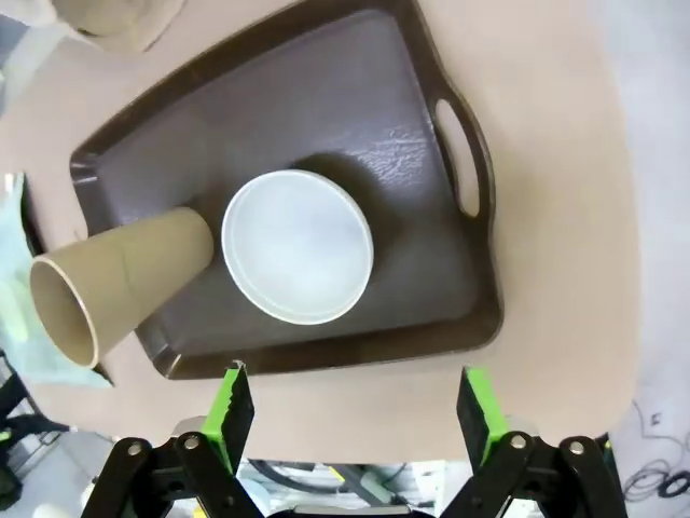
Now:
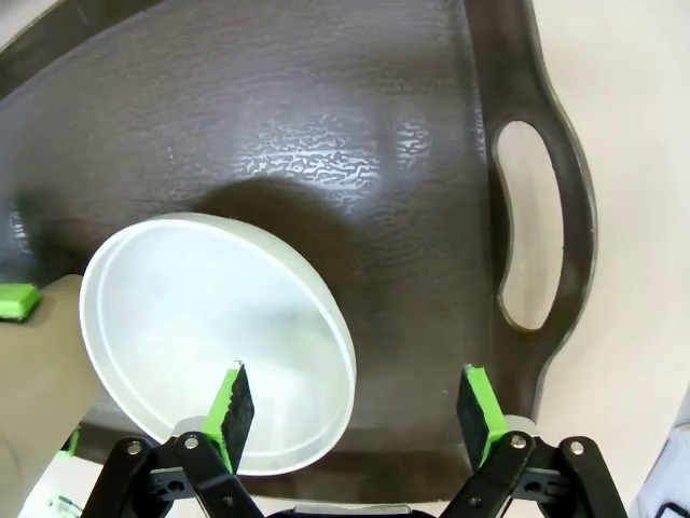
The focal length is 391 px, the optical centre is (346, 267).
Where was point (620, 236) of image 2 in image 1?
[532, 154]
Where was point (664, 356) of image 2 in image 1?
[605, 239]
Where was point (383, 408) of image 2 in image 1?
[405, 289]
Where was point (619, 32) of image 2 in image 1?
[501, 30]
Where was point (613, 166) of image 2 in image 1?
[514, 112]
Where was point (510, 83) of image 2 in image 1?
[432, 81]
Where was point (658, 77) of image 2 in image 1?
[535, 49]
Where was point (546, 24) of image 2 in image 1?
[453, 40]
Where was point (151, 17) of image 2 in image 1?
[239, 75]
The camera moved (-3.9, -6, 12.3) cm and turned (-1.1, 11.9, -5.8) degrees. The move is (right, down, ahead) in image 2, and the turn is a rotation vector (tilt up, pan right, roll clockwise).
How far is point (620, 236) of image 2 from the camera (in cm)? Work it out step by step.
In image 1: (532, 154)
Lens distortion: too large to triangulate
Estimated depth ≈ 14.8 cm
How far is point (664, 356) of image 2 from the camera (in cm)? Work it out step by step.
In image 1: (605, 239)
Lens distortion: too large to triangulate
Estimated depth ≈ 16.7 cm
